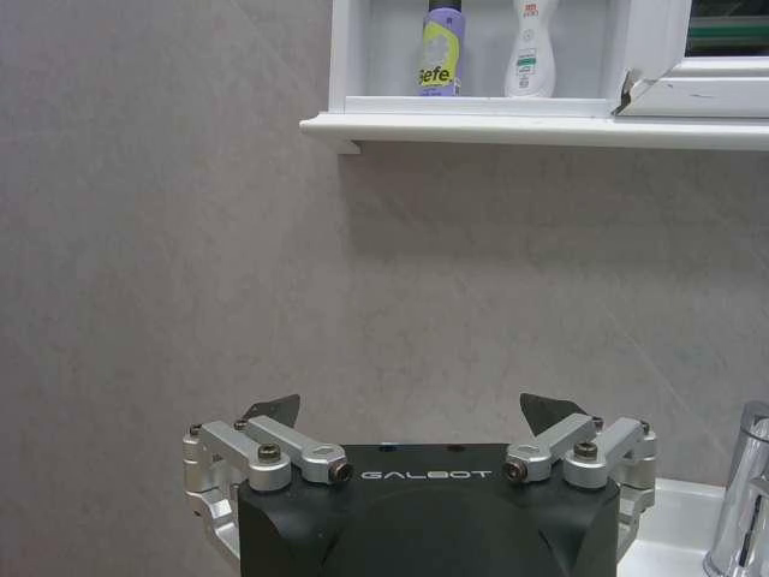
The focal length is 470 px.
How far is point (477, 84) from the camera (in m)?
0.520
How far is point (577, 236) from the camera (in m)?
0.526
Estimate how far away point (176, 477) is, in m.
0.644
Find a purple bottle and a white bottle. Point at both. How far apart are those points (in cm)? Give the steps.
Purple bottle: pixel (441, 36), depth ≈ 45.6 cm
White bottle: pixel (530, 78), depth ≈ 44.2 cm
Offset in the image plane ≈ 9.6 cm
Depth offset = 45.6 − 44.2 = 1.4 cm
Total distance = √(offset in the image plane² + depth offset²) = √(9.6² + 1.4²) = 9.7 cm
